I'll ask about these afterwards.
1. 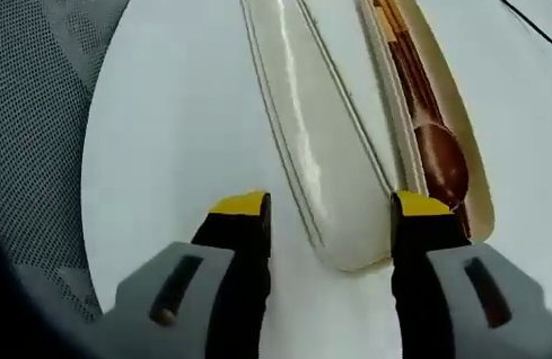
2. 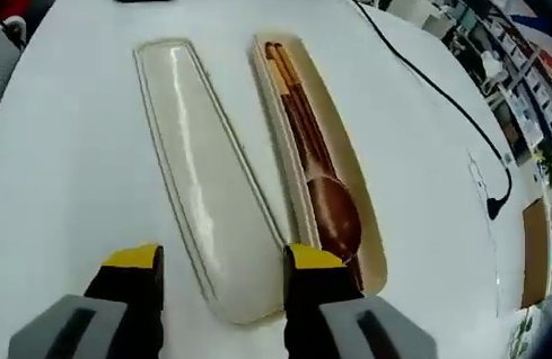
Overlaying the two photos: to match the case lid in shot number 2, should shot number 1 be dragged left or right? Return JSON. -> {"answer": "left"}
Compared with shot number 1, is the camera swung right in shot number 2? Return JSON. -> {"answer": "yes"}
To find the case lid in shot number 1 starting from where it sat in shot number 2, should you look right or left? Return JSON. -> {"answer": "right"}
